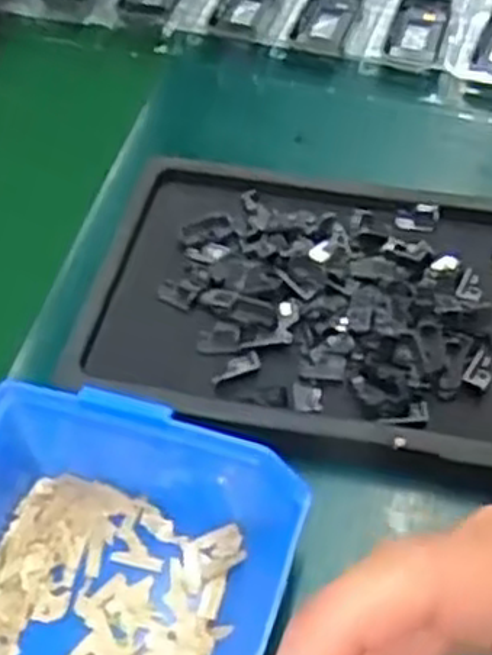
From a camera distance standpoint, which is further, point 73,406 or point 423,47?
point 423,47

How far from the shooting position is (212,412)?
43.1 centimetres

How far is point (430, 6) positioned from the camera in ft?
2.026

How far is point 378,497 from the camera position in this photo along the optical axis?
0.419m

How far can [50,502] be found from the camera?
425mm

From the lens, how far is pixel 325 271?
461 mm

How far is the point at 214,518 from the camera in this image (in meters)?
0.420

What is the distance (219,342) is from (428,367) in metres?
0.100

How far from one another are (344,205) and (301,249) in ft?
0.157

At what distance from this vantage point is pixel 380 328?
429 millimetres

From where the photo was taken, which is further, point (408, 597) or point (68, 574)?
point (68, 574)

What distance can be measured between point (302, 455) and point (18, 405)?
0.124 m

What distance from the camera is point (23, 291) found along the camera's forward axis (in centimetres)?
68.5

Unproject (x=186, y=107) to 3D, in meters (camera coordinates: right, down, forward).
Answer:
(-0.038, -0.140, 0.595)

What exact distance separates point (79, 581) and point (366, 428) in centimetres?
13.7

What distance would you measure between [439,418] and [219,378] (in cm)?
10.3

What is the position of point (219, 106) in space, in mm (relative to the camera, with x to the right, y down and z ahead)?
(-17, -141, 593)

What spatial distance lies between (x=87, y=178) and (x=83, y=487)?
0.902 ft

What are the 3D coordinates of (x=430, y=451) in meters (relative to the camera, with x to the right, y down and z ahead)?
(0.080, 0.054, 0.413)

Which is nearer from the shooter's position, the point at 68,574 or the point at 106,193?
the point at 68,574

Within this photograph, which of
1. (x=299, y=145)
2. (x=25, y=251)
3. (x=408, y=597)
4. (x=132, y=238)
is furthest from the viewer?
(x=25, y=251)

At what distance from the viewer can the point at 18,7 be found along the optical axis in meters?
0.636

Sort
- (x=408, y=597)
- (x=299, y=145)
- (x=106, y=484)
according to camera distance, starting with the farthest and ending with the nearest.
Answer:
(x=299, y=145) → (x=106, y=484) → (x=408, y=597)
